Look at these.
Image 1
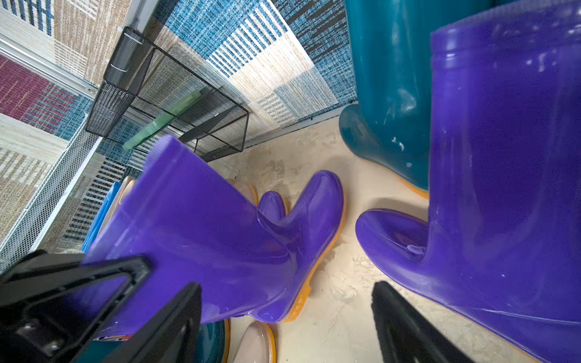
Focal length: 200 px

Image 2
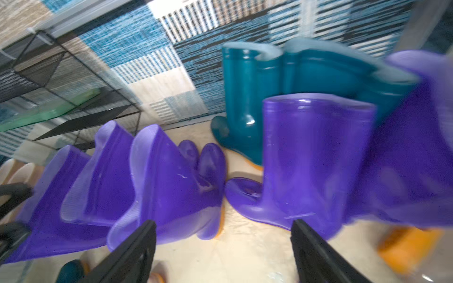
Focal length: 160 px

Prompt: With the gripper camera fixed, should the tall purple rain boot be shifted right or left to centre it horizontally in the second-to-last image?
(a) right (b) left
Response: a

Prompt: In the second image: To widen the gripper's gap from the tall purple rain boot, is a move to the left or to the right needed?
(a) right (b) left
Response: b

